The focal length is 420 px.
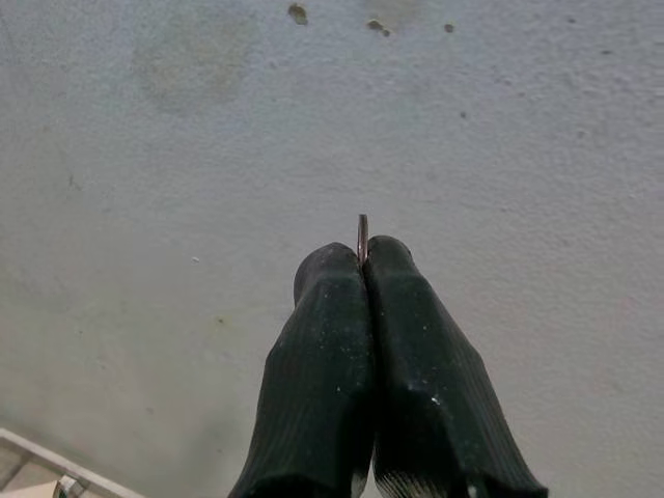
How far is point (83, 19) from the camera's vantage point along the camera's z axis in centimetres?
21.4

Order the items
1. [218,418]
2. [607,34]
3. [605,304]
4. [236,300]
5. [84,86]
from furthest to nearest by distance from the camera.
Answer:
[218,418] > [236,300] > [84,86] > [605,304] > [607,34]

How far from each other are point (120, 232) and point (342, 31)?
0.22 metres

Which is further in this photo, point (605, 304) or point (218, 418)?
point (218, 418)

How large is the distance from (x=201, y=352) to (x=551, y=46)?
322 millimetres

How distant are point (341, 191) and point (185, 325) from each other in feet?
0.66

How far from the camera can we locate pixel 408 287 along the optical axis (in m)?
0.07

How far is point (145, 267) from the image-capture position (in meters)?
0.32

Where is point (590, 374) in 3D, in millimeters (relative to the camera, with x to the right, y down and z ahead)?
(136, 70, 215)

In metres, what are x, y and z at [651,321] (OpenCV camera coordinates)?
(0.145, 0.037, 0.187)

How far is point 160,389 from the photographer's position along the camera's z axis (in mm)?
431

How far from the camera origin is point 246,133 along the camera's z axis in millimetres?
215

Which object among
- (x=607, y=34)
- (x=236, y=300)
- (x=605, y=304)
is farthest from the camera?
(x=236, y=300)

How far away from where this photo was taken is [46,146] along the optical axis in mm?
279

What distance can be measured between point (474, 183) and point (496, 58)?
5.1 centimetres

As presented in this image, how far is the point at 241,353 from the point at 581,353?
0.23 m

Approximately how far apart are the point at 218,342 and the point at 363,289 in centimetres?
28.6

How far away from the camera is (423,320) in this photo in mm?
65

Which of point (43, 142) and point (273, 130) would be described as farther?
point (43, 142)

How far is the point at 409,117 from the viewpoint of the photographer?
0.18 metres

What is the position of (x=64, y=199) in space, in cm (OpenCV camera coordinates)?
(-19.1, -2.9, 30.5)

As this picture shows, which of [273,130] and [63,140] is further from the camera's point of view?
[63,140]

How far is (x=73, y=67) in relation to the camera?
23.4 centimetres
